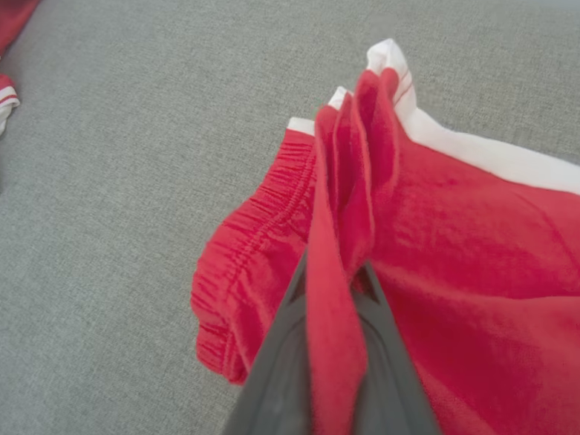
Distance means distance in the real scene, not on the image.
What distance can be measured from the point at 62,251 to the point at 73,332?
0.050 m

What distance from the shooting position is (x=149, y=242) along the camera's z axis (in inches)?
8.20

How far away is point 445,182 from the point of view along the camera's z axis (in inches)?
6.30

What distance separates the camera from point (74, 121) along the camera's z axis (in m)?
0.268

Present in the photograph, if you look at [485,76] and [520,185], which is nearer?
[520,185]

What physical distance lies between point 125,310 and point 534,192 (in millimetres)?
209

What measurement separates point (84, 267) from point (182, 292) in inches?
2.63

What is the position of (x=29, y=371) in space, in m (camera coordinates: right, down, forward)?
(-0.141, 0.084, 0.212)

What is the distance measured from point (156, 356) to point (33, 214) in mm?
134

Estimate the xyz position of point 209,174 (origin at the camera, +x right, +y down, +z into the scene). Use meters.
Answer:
(-0.044, -0.023, 0.211)

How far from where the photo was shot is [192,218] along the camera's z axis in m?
0.204

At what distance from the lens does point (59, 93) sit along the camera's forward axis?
28.6cm

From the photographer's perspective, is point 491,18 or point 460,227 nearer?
point 460,227

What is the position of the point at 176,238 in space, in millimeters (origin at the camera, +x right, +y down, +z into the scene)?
(-59, 11, 203)

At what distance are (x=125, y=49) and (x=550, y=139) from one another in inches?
11.02

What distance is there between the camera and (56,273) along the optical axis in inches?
8.84

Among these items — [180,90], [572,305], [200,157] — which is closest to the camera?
[572,305]

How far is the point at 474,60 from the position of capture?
188mm

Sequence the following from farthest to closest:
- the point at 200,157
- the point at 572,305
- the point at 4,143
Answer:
the point at 4,143 > the point at 200,157 > the point at 572,305

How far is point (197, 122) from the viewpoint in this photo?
22.9 cm

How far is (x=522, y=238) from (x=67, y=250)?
0.241m

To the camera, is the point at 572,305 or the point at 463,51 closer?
the point at 572,305

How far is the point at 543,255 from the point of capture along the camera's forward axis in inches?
5.38
